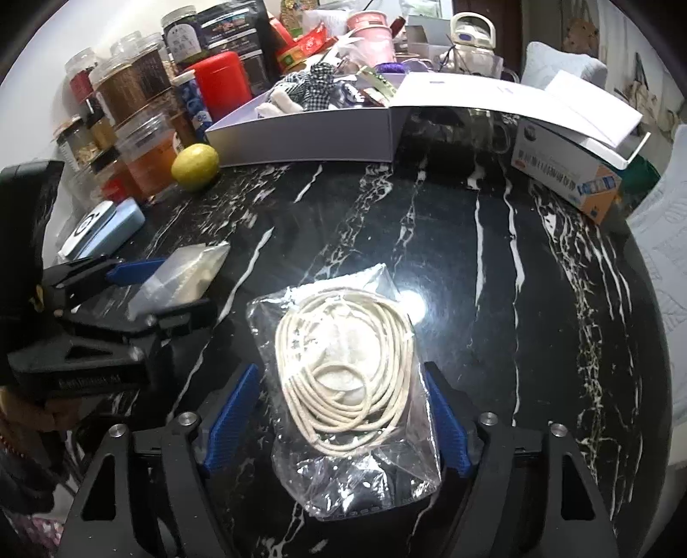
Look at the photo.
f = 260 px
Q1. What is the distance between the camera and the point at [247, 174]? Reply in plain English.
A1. The range from the camera to the point at [247, 174] is 10.5 inches.

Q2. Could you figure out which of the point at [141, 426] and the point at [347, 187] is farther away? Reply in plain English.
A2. Checking the point at [141, 426] against the point at [347, 187], the farther from the camera turns out to be the point at [347, 187].

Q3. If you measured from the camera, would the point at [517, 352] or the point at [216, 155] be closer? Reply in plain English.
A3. Of the point at [517, 352] and the point at [216, 155], the lower depth value goes to the point at [517, 352].

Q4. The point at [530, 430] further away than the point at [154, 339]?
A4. Nope

